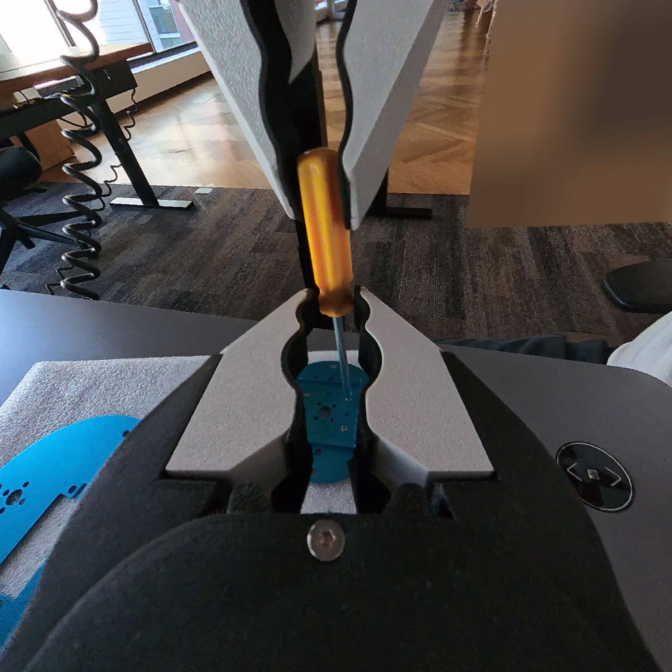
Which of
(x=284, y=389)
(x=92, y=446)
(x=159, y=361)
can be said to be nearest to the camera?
(x=284, y=389)

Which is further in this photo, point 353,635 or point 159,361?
point 159,361

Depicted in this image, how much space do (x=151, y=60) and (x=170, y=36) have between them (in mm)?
620

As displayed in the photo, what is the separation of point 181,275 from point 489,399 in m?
1.619

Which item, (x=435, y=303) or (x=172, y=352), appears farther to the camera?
(x=435, y=303)

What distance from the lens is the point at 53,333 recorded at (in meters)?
0.279

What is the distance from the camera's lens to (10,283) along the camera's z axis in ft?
5.009

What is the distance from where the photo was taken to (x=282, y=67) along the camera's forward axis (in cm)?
8.8

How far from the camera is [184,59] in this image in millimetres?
4099

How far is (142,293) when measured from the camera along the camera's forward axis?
1.404 m

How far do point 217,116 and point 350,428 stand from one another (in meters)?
4.030

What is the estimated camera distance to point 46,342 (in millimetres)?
272

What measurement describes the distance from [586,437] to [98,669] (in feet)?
0.740

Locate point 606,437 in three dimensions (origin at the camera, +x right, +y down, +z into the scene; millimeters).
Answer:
(155, 57, 183)

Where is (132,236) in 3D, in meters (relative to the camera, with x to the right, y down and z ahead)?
(-1.137, -0.562, 1.740)

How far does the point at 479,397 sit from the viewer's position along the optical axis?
0.081 m

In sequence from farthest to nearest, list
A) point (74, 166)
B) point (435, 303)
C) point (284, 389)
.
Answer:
point (435, 303) → point (74, 166) → point (284, 389)

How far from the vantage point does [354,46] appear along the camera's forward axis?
7.3 centimetres

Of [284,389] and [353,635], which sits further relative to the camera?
[284,389]

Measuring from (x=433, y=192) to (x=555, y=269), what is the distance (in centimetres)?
82.9

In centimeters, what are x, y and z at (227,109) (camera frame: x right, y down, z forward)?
(-121.1, -253.1, 338.0)

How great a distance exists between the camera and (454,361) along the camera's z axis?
92 mm
